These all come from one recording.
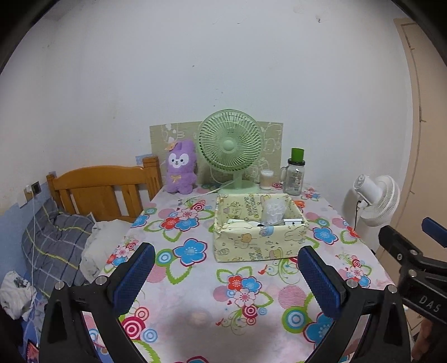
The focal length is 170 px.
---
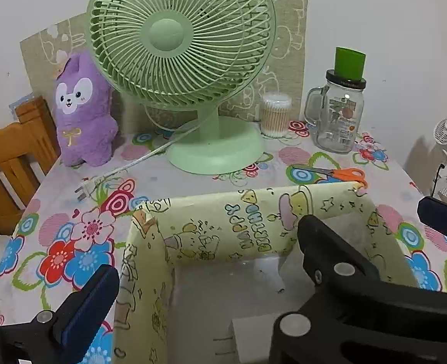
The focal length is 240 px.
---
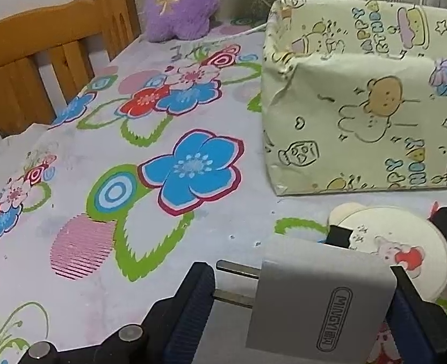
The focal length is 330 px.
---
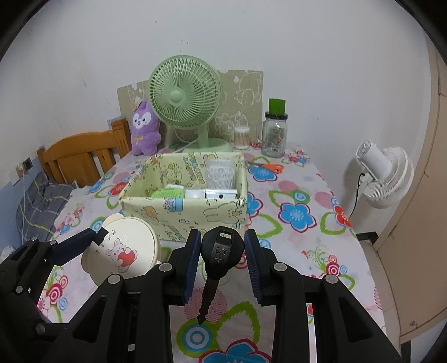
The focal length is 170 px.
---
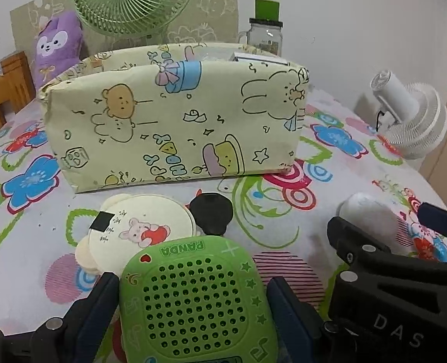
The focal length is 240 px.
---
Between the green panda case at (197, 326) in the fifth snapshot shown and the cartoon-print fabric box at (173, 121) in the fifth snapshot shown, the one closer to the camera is the green panda case.
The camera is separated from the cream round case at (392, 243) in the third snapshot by 6.5 inches.
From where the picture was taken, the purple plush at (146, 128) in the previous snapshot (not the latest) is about 21.7 inches away.
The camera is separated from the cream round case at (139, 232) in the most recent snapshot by 5.6 inches.
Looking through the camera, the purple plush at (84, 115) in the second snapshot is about 13.7 inches away.
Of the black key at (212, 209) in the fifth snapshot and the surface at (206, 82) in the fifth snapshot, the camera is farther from the black key at (212, 209) in the fifth snapshot.
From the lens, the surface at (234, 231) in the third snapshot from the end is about 8.2 inches away.
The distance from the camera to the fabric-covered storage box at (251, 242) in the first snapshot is 13.0 inches.
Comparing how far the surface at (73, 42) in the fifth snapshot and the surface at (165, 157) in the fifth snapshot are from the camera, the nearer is the surface at (165, 157) in the fifth snapshot.
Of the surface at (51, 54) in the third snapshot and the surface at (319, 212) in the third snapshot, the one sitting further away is the surface at (51, 54) in the third snapshot.
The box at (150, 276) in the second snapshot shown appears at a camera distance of 6.5 inches.
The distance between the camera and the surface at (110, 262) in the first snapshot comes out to 13.4 inches.
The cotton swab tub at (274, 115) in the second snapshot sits 16.3 inches from the camera.
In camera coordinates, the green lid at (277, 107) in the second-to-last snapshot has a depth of 17.4 inches.
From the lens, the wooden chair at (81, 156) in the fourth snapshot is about 27.7 inches away.
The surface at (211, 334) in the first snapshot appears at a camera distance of 8.4 inches.
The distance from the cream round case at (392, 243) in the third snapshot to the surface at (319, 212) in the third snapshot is 2.1 inches.
